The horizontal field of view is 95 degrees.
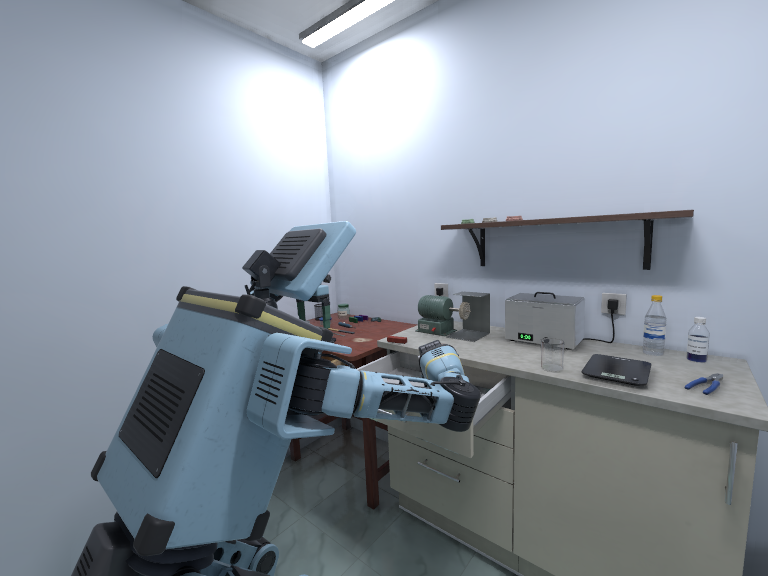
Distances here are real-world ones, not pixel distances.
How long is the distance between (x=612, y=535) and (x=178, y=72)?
251.8 cm

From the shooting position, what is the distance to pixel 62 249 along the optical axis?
1.385 m

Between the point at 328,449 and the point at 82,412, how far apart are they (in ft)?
4.432

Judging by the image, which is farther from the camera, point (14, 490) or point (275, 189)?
point (275, 189)

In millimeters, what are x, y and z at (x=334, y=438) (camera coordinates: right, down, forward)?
(-343, 1043, 2453)

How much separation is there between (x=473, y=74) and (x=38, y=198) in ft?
6.156

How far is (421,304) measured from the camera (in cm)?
170.1

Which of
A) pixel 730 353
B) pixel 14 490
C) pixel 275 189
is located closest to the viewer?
pixel 730 353

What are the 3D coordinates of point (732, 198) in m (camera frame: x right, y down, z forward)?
(1.160, -0.298, 1.178)

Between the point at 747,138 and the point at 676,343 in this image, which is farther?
the point at 676,343

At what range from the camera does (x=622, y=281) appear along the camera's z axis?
1.407 meters

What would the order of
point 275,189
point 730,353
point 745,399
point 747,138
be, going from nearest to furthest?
point 745,399
point 747,138
point 730,353
point 275,189

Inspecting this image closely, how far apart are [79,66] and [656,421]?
2.363 m

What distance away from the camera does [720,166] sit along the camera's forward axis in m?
1.186

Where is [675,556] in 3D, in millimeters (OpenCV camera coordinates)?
(837, 771, 1016)

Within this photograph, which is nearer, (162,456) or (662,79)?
(162,456)

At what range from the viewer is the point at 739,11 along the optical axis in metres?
1.111

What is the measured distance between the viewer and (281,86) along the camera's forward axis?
207.9cm

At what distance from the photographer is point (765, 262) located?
1150 mm

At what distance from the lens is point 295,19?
183.3cm

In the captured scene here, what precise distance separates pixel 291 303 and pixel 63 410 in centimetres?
113.9

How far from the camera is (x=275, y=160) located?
6.816 feet

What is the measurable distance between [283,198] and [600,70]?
5.444ft
